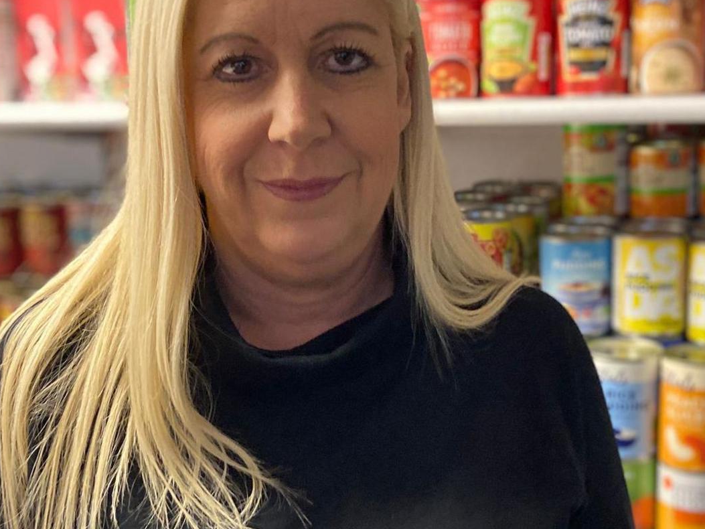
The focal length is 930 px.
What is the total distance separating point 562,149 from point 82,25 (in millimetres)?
766

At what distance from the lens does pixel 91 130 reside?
2.01 m

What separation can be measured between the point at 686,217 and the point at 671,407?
30 centimetres

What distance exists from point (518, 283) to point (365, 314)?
0.17 metres

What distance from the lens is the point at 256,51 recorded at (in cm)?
74

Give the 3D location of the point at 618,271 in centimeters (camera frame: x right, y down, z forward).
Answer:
(36, 1, 126)

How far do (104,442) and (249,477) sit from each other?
0.13m

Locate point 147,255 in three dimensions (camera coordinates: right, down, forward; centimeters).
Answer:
(-18, -1, 82)

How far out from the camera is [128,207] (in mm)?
843

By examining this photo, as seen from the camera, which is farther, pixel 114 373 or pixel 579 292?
pixel 579 292

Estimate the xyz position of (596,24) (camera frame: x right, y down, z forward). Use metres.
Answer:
(0.32, -0.32, 1.20)

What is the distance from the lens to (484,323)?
0.88 metres

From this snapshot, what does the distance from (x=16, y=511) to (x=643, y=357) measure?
794 millimetres

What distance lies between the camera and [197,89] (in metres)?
0.76

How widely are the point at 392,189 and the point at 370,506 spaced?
30 cm

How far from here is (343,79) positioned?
76 cm

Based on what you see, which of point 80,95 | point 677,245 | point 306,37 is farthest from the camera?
point 80,95

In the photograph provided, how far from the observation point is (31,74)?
1.49 m

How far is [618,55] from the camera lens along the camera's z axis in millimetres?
1210

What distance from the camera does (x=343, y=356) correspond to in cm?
82

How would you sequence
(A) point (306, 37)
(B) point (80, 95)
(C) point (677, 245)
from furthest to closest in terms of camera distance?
(B) point (80, 95)
(C) point (677, 245)
(A) point (306, 37)

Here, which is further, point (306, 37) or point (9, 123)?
point (9, 123)

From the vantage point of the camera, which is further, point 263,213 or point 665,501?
point 665,501
